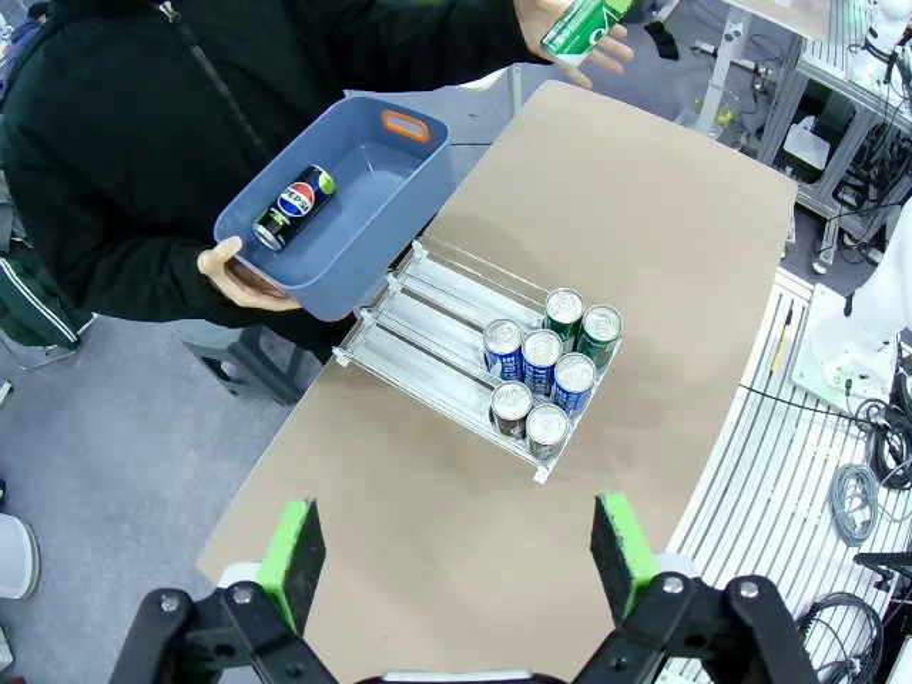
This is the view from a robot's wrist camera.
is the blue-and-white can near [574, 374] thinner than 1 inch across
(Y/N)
N

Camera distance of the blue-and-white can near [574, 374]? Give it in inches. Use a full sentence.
The distance between the lens and the blue-and-white can near [574, 374] is 24.2 inches.

